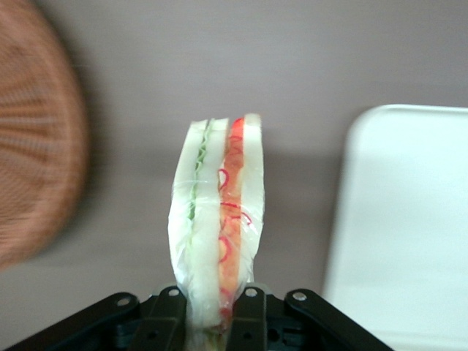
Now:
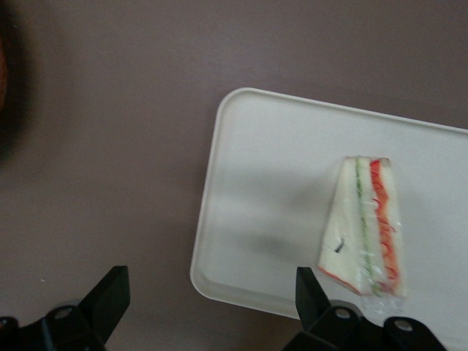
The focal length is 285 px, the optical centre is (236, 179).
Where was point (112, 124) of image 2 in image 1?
hidden
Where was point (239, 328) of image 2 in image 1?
out of view
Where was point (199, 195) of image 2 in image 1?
[325, 237]
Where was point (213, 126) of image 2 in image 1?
[339, 155]
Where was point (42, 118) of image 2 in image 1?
[121, 173]
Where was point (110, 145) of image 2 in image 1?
hidden
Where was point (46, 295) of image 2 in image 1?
out of view
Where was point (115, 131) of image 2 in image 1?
hidden
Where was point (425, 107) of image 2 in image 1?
out of view
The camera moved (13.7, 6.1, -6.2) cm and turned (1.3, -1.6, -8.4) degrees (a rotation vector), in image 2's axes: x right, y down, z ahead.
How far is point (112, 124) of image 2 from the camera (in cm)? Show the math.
Match in image 1: hidden, so can't triangulate
Estimated depth ≈ 34.6 cm
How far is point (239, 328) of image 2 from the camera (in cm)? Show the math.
Match in image 1: out of view, so can't triangulate
Estimated depth ≈ 38.5 cm
